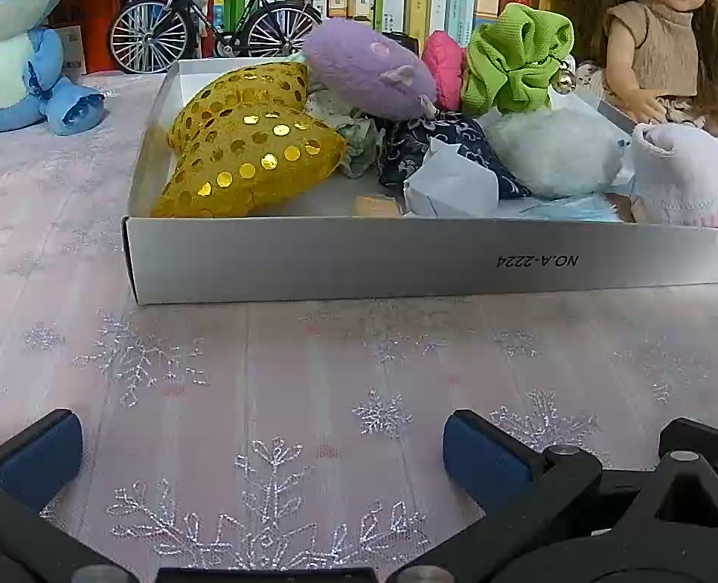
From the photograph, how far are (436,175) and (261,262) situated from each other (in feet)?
0.285

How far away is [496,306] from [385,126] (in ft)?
0.373

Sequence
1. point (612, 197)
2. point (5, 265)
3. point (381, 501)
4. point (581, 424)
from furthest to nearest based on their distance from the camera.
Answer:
point (612, 197), point (5, 265), point (581, 424), point (381, 501)

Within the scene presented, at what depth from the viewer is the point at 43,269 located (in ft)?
0.643

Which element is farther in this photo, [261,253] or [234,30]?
[234,30]

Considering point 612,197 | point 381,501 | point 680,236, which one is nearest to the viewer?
point 381,501

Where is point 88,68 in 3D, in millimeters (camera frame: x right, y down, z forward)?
(-214, -184, 389)

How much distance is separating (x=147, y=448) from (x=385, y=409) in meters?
0.071

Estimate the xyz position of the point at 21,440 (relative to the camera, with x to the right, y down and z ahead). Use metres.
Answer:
(-0.073, 0.034, 0.103)

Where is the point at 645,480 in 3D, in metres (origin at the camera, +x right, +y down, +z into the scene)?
(0.053, 0.034, 0.087)

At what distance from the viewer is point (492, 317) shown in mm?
206

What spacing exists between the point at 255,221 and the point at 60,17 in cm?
34.0

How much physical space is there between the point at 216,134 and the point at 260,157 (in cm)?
2.5

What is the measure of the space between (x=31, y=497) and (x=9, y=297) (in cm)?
11.1

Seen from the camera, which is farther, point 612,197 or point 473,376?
point 612,197

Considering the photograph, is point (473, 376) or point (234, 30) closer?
point (473, 376)

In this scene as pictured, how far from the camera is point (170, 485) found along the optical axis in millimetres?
135

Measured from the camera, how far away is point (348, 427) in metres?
0.159

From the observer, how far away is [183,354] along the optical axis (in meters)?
0.173

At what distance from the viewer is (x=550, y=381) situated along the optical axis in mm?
183

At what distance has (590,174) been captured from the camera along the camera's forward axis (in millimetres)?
260

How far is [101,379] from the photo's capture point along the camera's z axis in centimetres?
15.9

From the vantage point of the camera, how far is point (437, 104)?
30.2 cm
